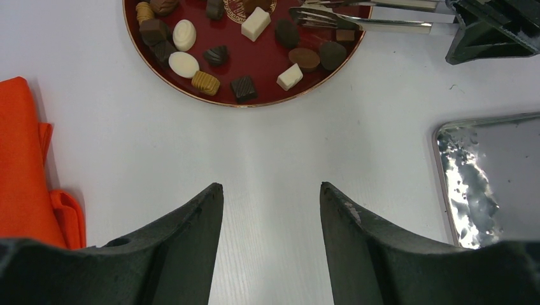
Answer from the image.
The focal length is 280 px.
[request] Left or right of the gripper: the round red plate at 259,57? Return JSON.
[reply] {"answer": "left"}
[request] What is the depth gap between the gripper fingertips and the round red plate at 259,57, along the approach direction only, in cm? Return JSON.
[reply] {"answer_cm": 22.4}
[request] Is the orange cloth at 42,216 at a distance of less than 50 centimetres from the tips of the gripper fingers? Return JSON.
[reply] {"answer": true}
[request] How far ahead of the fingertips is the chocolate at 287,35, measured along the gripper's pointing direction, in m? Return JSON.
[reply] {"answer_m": 0.238}
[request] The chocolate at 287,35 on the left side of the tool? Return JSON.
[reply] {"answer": false}
